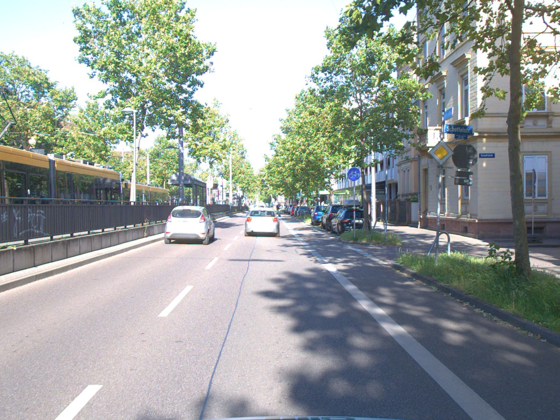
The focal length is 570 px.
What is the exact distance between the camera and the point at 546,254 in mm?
18962

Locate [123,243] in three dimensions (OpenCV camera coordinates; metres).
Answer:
(-5.25, 1.07, 18.97)

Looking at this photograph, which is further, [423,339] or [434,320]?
[434,320]

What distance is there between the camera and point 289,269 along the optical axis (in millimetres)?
13710

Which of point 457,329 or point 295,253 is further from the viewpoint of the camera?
point 295,253

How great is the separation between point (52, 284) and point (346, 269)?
675cm

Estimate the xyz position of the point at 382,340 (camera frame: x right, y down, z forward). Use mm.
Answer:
(1225, 1481, 6766)

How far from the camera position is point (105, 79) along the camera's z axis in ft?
83.4

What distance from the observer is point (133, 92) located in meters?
26.1

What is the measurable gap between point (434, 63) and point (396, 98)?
16104 mm

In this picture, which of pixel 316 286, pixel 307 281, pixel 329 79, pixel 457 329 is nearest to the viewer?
pixel 457 329

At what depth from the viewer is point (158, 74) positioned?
23.5 metres

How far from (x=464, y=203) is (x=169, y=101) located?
15209 millimetres

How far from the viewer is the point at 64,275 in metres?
11.7

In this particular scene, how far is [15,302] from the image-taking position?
8630mm

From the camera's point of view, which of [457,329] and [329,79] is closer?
[457,329]

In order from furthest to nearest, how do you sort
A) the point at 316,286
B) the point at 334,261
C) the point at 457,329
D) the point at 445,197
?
the point at 445,197 → the point at 334,261 → the point at 316,286 → the point at 457,329

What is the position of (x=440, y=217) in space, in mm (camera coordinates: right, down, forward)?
(9049, 411, 31803)

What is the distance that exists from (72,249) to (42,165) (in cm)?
937

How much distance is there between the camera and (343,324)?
7504 mm

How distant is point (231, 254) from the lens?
17491 millimetres

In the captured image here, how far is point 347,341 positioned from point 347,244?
53.3ft

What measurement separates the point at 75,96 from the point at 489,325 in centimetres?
6146
